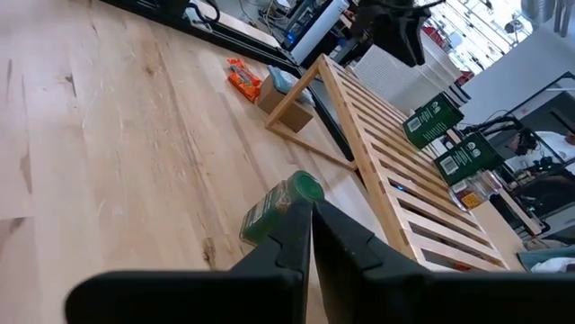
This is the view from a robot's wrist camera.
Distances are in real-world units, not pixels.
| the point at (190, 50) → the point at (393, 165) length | 43cm |
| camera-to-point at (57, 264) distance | 22cm |
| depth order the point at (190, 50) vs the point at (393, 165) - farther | the point at (190, 50) |
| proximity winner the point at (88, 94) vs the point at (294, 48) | the point at (88, 94) |
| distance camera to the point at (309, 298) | 36cm |
